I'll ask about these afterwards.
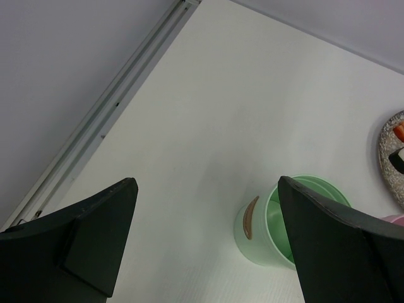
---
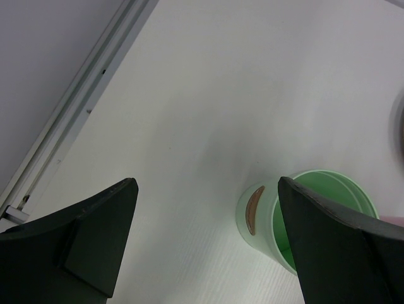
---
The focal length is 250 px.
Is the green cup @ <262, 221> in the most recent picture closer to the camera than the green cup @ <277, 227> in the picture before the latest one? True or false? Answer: True
